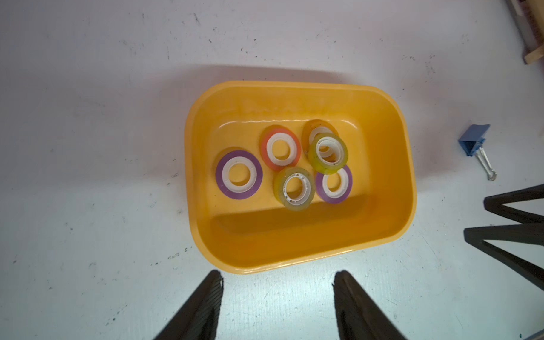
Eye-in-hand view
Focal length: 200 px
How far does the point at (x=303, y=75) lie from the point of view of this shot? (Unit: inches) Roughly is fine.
11
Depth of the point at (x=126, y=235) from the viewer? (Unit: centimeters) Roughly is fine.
21
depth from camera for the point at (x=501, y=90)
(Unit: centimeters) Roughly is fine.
39
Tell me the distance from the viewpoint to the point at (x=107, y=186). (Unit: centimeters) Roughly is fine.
21
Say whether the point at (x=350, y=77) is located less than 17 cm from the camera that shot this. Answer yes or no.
no
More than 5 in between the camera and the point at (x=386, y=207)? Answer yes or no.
yes
